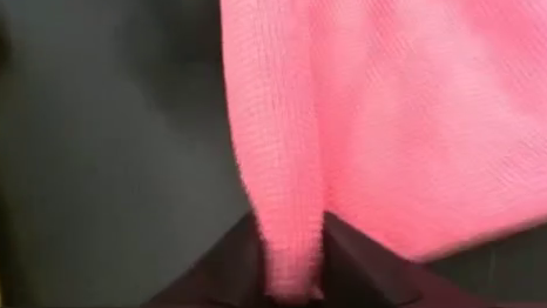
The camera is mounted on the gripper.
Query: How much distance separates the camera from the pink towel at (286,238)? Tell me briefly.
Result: Somewhere near 8.9 centimeters.
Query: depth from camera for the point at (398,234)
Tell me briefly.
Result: I'd say 11.3 centimeters.
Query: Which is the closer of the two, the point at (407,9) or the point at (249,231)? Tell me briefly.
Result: Looks like the point at (249,231).
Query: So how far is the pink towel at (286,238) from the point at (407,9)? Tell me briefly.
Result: Around 9.6 centimeters, point to point.
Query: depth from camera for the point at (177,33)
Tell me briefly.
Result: About 16.5 centimeters.
